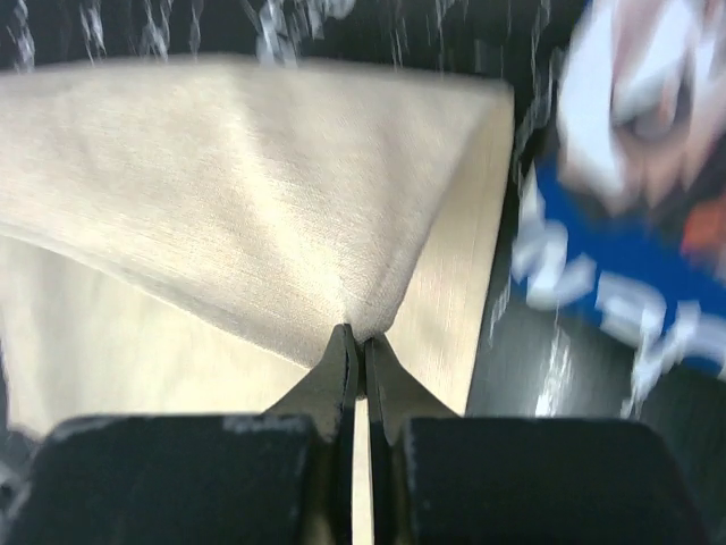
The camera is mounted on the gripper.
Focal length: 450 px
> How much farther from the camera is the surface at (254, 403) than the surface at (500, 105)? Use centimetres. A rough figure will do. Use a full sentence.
The additional distance from the camera to the surface at (254, 403), beyond the surface at (500, 105), is 12 centimetres.
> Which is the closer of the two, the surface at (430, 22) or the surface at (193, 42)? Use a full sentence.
Checking the surface at (430, 22) against the surface at (193, 42), the one with less depth is the surface at (430, 22).
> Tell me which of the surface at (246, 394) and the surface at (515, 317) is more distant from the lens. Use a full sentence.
In this photo, of the surface at (246, 394) and the surface at (515, 317), the more distant one is the surface at (246, 394).
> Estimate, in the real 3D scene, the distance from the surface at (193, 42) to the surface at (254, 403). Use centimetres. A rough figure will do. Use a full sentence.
distance from the surface at (193, 42) to the surface at (254, 403) is roughly 24 centimetres
